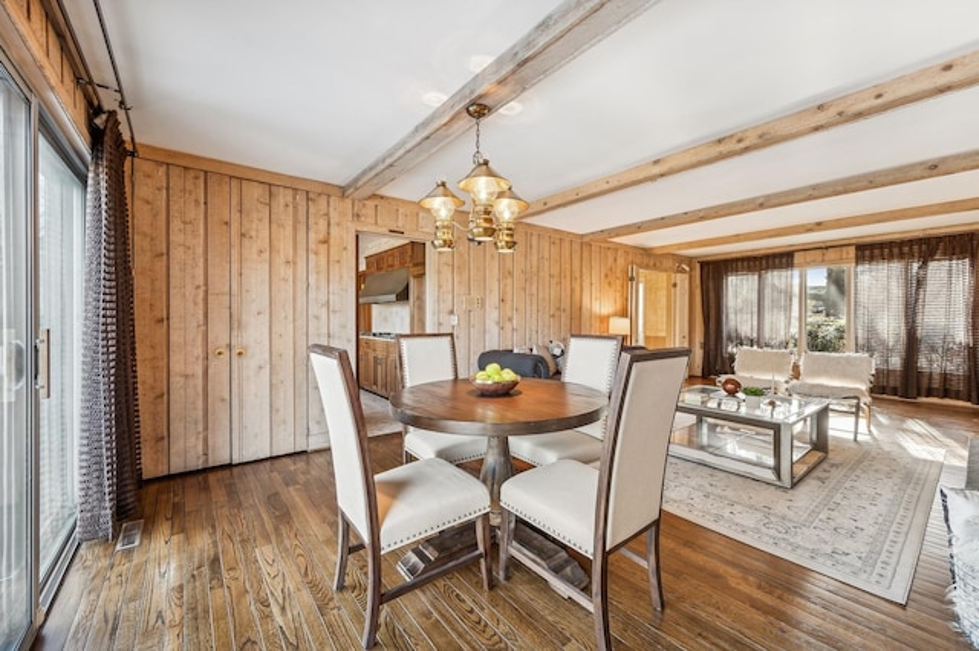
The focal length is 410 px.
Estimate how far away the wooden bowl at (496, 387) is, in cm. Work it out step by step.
Opposite edges: (472, 383), (520, 382)
Actual span ≈ 25.1 cm
Span in the image = √((520 - 472)² + (383 - 382)²) = 48 px
Depth = focal length × actual span / span in the image = 410 × 25.1 / 48 = 214.4 cm
